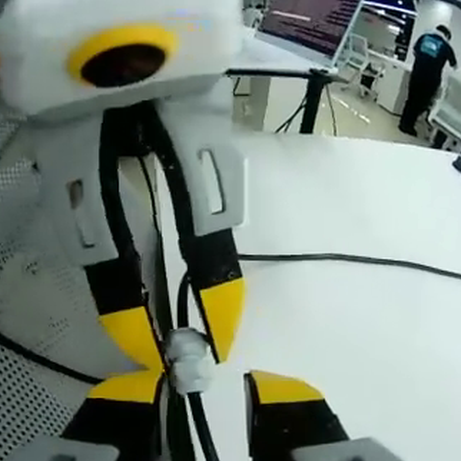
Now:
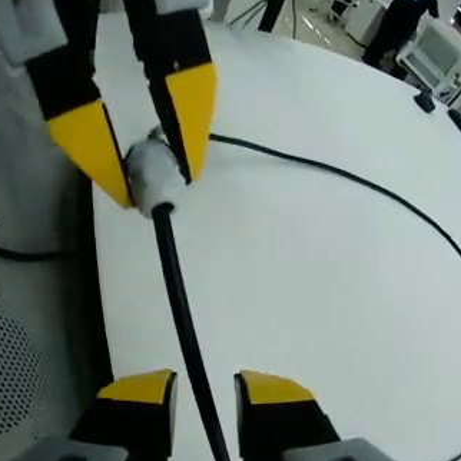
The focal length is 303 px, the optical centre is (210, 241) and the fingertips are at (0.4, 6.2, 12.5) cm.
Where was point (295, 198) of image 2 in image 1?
[348, 298]
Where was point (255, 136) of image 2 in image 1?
[303, 247]
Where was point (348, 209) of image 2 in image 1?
[401, 298]
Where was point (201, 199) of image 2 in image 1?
[258, 315]
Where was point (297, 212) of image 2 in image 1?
[350, 311]
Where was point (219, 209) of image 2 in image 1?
[275, 321]
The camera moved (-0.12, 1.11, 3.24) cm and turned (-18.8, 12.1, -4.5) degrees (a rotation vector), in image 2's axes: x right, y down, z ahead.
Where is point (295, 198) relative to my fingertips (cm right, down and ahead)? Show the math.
Match in image 1: (348, 298)
Lens distortion: too large to triangulate
Depth ~ 29.0 cm
Right of the camera ~ 8.5 cm
Down from the camera ~ -4.3 cm
From the fingertips = (right, down, depth) - fingertips = (8.5, -4.3, 29.0) - (0.4, 6.2, 12.5) = (8.1, -10.5, 16.5) cm
Between the fingers? no
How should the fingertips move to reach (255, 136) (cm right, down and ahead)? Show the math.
Match in image 1: (303, 247)
Lens distortion: too large to triangulate
Depth ~ 31.4 cm
Right of the camera ~ 4.9 cm
Down from the camera ~ -11.5 cm
From the fingertips = (right, down, depth) - fingertips = (4.9, -11.5, 31.4) - (0.4, 6.2, 12.5) = (4.5, -17.7, 18.9) cm
Between the fingers? no
